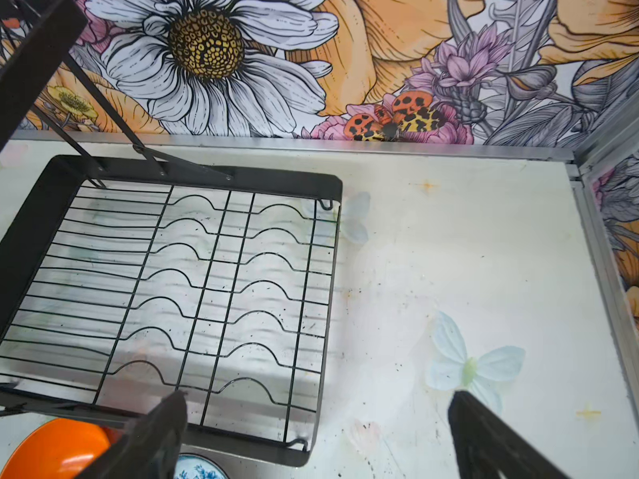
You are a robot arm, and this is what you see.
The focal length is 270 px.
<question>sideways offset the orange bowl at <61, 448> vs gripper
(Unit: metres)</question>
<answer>0.267 metres to the left</answer>
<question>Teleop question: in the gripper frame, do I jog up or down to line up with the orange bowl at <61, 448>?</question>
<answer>down</answer>
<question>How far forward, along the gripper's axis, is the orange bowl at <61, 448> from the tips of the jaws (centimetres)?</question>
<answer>10.5 centimetres</answer>
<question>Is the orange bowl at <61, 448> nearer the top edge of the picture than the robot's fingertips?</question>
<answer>no</answer>
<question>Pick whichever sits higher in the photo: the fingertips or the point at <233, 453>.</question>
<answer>the fingertips</answer>
